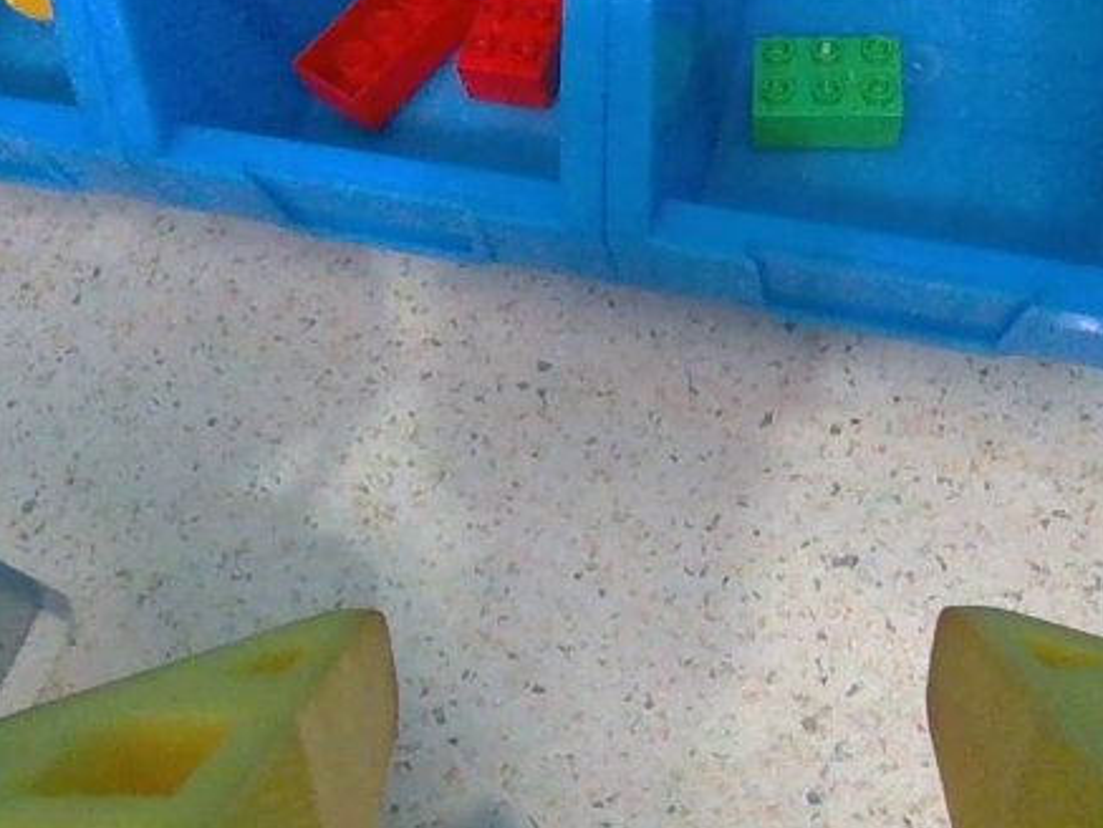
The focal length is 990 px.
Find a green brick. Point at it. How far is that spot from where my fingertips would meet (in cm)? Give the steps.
Where the fingertips would meet: at (659, 660), depth ≈ 9.3 cm
Green brick: at (824, 92), depth ≈ 31.9 cm
Forward = object depth − fingertip depth = 31.9 − 9.3 = 22.6 cm
Right of the fingertips ≈ 5.6 cm
Down from the fingertips ≈ -9.9 cm
Distance = √(forward² + right² + down²) = √(22.6² + 5.6² + (-9.9)²) = 25.3 cm
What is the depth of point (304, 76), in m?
0.346
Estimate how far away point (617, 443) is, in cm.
30.0
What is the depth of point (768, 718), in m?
0.262
